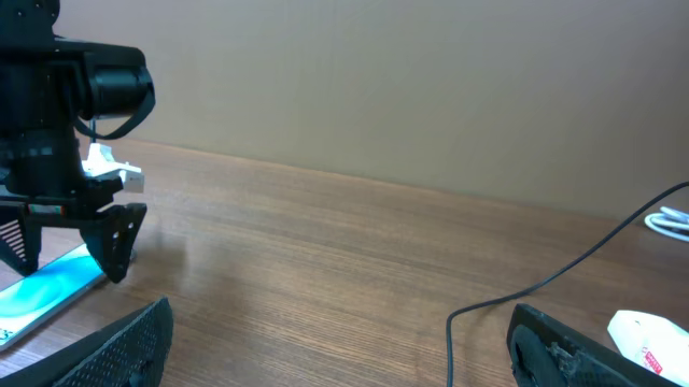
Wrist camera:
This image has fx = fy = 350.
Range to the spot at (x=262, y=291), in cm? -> Roughly 35.9 centimeters from the viewpoint.
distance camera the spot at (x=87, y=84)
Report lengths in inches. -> 11.7 inches, roughly.
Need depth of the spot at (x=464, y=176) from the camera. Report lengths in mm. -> Estimated at 593 millimeters.
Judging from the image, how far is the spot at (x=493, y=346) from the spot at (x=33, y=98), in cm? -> ~43.6 centimeters
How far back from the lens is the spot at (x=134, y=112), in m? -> 0.339 meters.
